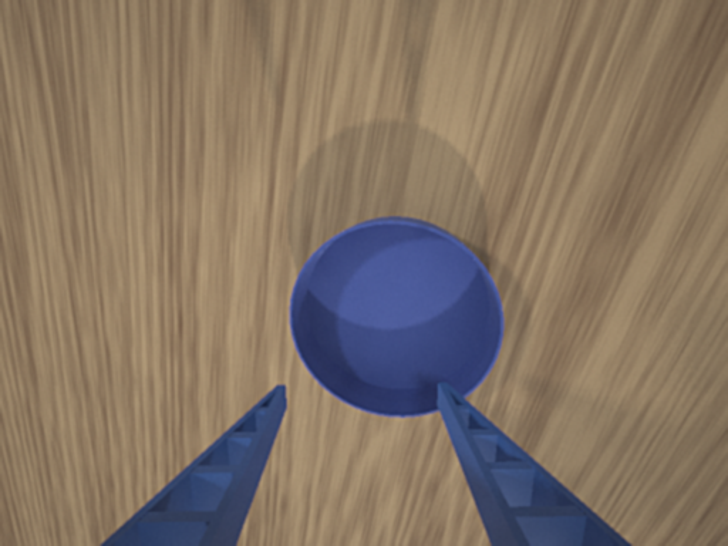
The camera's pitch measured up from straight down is 18 degrees.
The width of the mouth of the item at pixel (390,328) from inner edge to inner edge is 3 inches.
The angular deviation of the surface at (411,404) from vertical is 0 degrees.
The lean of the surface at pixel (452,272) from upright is 90 degrees.
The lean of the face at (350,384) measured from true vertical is 1 degree.
